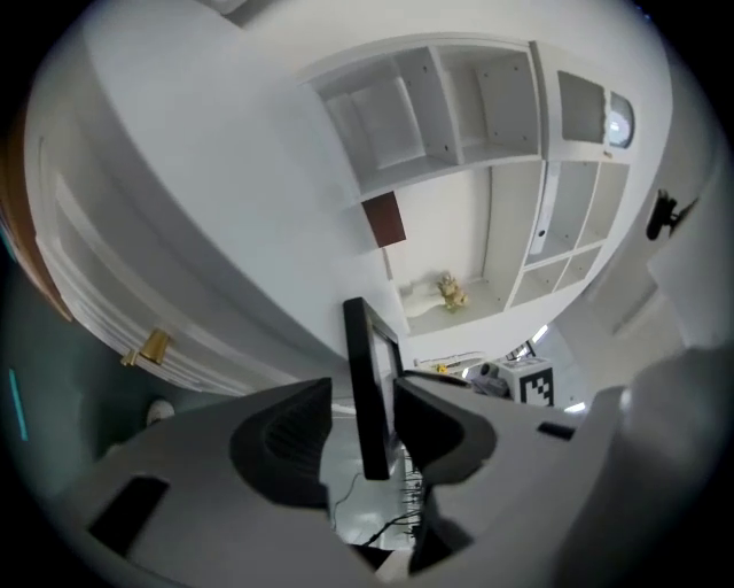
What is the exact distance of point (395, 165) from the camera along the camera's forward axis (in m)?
0.462

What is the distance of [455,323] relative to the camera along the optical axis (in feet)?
2.598

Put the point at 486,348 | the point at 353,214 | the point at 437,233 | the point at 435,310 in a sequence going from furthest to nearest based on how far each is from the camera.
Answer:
the point at 486,348 → the point at 435,310 → the point at 437,233 → the point at 353,214

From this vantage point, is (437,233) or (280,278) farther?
(437,233)

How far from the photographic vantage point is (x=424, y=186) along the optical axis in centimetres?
54.7

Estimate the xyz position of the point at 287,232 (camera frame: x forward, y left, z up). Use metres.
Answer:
(0.081, 0.040, 0.031)

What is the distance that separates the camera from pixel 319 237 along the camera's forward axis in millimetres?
119

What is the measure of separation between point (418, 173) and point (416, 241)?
402 millimetres

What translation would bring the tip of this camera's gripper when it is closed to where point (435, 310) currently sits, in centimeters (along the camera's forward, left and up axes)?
(75.7, -35.3, -3.5)

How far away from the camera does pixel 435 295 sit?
2.643 ft

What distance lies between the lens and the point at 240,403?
2.68 inches

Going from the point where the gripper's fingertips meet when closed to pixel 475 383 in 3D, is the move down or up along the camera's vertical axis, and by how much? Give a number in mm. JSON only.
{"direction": "down", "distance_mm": 71}

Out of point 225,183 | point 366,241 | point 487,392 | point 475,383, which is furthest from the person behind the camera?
point 366,241

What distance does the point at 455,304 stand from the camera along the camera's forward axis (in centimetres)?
78.7

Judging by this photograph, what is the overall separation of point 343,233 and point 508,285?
78.3 centimetres

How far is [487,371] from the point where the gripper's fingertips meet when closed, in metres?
0.191

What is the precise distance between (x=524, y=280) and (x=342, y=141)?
3.464 ft

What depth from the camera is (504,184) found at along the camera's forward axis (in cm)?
44.9

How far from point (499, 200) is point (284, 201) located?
29.95 inches

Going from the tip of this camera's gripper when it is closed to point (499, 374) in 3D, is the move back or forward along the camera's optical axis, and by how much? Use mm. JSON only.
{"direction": "forward", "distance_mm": 70}

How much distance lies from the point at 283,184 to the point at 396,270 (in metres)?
0.761

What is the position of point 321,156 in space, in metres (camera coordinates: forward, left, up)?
(0.191, 0.059, 0.182)

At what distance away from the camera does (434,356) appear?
1633mm

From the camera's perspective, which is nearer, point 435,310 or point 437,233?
point 437,233

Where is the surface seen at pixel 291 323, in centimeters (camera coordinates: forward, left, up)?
(7.0, 3.2, -1.3)

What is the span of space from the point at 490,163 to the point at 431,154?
0.600 ft

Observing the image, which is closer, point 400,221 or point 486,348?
point 400,221
